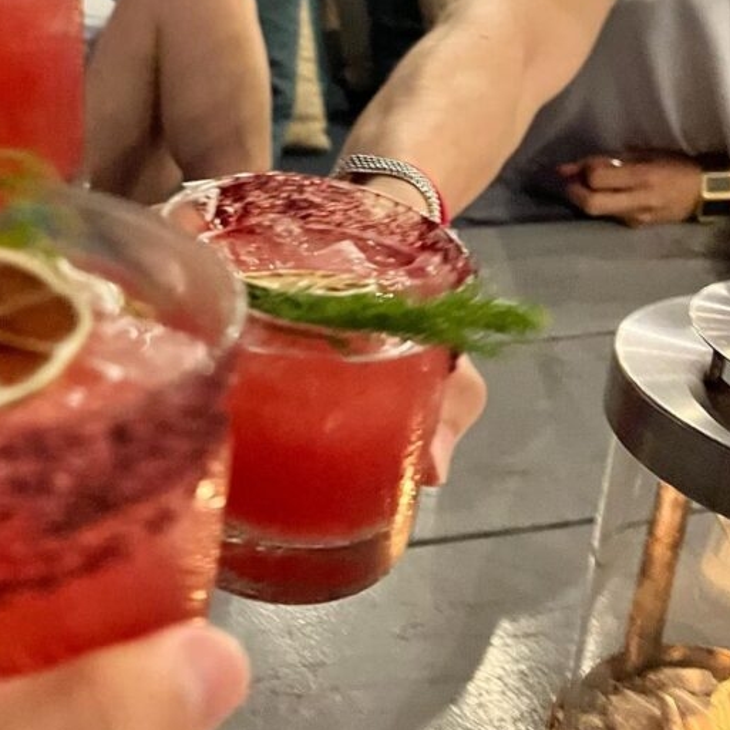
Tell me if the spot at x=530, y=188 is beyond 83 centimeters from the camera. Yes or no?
Yes.
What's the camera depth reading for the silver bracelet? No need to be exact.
Roughly 119 centimeters.
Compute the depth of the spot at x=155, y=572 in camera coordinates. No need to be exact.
Roughly 76 centimeters.
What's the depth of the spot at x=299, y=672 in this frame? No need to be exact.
Roughly 106 centimeters.
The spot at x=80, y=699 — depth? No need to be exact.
Roughly 75 centimeters.
